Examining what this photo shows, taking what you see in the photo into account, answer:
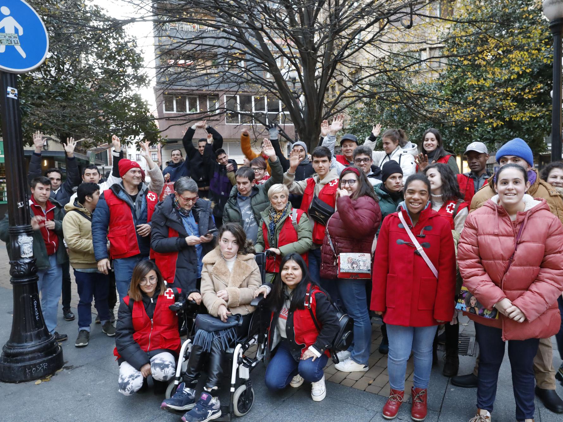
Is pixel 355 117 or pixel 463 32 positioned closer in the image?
pixel 463 32

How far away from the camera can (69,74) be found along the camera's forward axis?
352 inches

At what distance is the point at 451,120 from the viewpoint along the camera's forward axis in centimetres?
863

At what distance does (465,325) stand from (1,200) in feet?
72.9

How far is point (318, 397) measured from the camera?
10.8ft

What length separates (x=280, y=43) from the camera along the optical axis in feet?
38.5

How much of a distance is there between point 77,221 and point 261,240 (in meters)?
2.27

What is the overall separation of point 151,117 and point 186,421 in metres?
6.99

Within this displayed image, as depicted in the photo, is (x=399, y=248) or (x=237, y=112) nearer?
(x=399, y=248)

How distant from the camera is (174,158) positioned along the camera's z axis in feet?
23.6

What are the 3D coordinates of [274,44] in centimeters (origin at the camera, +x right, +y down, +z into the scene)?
(-12, -281, 679)

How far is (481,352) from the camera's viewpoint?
111 inches

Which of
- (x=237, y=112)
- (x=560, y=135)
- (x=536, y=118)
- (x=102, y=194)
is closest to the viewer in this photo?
(x=102, y=194)

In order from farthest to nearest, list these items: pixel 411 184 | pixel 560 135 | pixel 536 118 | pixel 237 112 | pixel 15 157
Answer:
pixel 536 118 > pixel 237 112 > pixel 560 135 > pixel 15 157 > pixel 411 184

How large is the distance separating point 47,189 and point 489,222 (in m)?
4.61

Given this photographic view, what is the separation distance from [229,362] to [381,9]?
19.2 feet

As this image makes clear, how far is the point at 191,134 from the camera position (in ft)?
19.3

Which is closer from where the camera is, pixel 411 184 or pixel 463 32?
pixel 411 184

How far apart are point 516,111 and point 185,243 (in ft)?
39.6

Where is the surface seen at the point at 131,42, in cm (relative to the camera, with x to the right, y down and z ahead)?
(-302, -340, 817)

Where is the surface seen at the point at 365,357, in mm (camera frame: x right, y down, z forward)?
(810, 1407, 3835)

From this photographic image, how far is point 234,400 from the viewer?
9.94ft

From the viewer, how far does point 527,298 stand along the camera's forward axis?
98.6 inches
